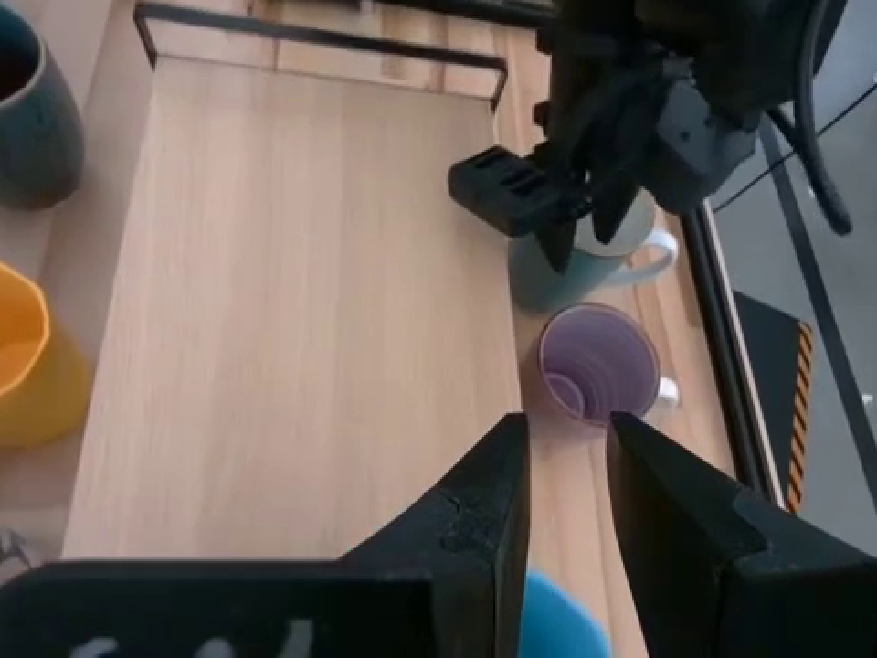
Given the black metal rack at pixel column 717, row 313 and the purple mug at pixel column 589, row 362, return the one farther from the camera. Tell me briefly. The black metal rack is deeper.
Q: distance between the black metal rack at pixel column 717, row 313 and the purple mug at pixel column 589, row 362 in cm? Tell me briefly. I get 16.8 centimetres.
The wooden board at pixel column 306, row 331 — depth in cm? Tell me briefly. Looks like 29.5 centimetres.
